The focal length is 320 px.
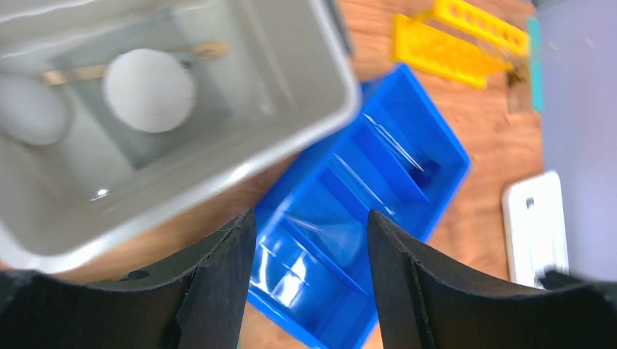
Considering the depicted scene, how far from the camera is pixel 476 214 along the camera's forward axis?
0.618m

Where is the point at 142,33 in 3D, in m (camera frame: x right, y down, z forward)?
(-0.188, -0.157, 0.340)

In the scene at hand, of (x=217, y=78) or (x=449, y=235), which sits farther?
(x=449, y=235)

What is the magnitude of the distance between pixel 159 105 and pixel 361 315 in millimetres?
350

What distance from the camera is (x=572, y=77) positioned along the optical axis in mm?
723

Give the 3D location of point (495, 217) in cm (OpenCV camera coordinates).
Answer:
(37.8, 8.4, 64.9)

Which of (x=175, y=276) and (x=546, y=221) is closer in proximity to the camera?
(x=175, y=276)

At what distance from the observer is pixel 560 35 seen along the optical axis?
73.4cm

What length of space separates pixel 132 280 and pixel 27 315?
37mm

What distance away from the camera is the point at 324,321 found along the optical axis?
438 mm

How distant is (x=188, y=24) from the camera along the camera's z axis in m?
0.362

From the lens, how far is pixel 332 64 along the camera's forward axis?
300mm

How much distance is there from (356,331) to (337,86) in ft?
0.961

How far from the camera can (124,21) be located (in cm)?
32.9

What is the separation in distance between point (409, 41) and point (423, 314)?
527 mm

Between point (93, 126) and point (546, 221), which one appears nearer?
point (93, 126)

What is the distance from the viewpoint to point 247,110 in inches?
15.66

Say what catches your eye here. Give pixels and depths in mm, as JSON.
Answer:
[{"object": "thin tan stick", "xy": [80, 71], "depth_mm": 313}, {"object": "white disc", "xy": [148, 89], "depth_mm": 338}]
